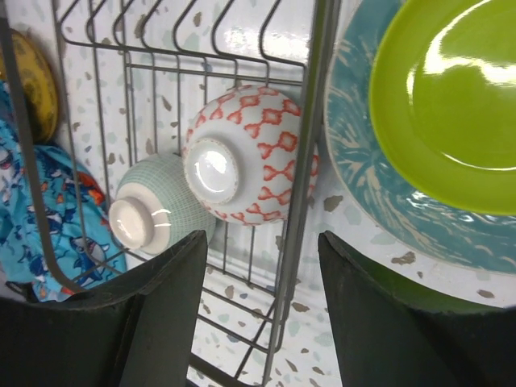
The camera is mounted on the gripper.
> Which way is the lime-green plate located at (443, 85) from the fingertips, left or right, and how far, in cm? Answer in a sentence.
With respect to the gripper tips, the lateral displacement of the lime-green plate located at (443, 85) is 11.6 centimetres to the right.
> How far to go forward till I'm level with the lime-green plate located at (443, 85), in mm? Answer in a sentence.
The gripper's remaining advance to be level with the lime-green plate located at (443, 85) is 103 millimetres.
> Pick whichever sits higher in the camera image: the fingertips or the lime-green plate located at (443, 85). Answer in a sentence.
In the camera image, the lime-green plate located at (443, 85) appears higher than the fingertips.
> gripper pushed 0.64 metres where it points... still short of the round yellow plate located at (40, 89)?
No
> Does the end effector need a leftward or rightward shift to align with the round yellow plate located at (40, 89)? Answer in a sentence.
Horizontally, the round yellow plate located at (40, 89) is offset from the gripper to the left.
